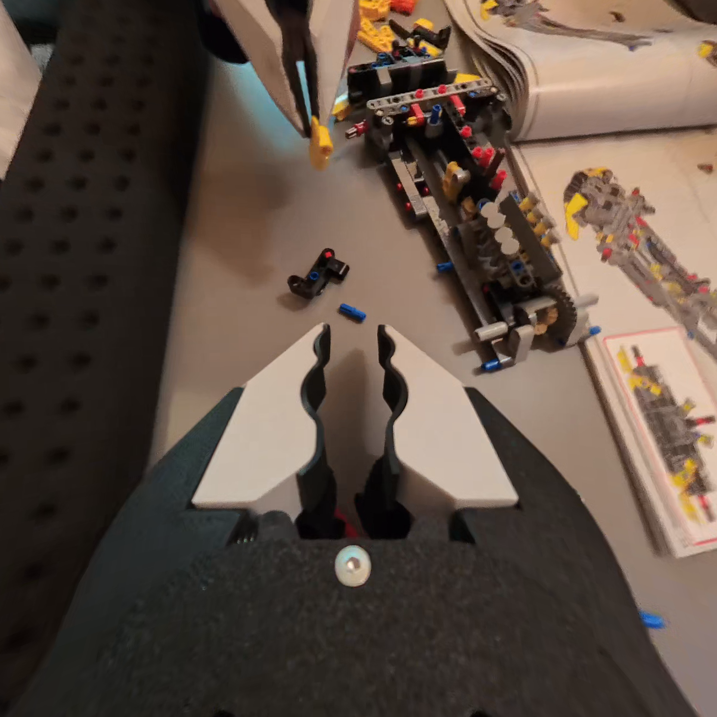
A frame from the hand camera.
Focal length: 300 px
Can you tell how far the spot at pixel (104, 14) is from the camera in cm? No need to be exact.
roughly 22 centimeters
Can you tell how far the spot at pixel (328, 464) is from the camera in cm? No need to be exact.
roughly 15 centimeters
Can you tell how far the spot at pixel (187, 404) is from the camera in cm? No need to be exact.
roughly 16 centimeters
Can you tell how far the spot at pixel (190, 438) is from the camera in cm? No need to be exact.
roughly 8 centimeters
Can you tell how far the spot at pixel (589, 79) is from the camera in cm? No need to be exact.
roughly 19 centimeters
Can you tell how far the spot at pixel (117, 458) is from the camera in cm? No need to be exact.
roughly 14 centimeters
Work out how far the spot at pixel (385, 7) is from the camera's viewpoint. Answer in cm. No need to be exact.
roughly 25 centimeters
